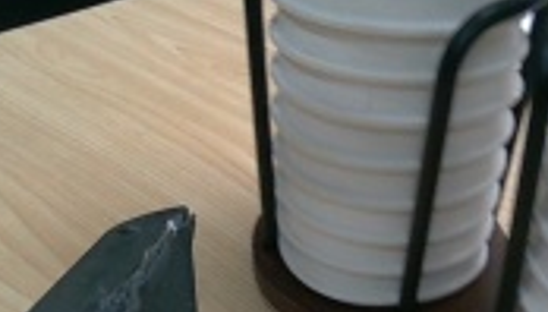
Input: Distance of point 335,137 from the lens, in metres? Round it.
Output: 0.22
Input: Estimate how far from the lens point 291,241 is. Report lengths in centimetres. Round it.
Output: 26
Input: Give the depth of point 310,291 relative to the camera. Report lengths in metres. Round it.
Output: 0.26
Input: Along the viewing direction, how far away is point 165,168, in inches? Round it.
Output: 14
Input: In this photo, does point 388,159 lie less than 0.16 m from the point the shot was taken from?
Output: No
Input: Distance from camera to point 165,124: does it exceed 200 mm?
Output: Yes
